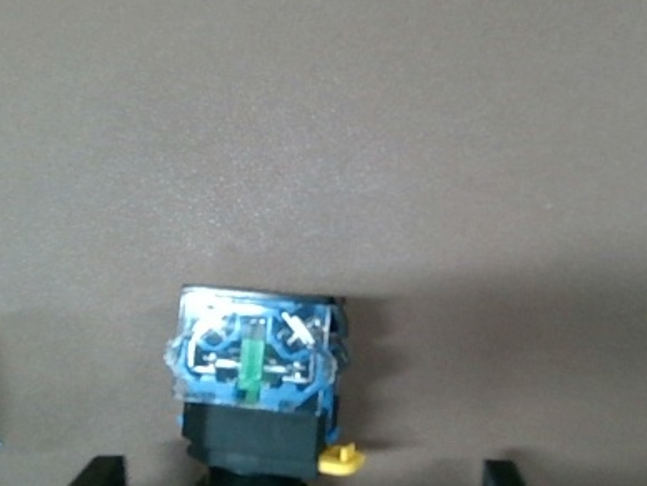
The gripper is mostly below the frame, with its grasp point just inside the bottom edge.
Camera distance of the yellow button at pixel (x=250, y=481)?
[a] 138 mm
[b] 231 mm
-> [a]
sideways move needed to align with the yellow button at pixel (x=250, y=481), in mm?
-> Left 11 mm
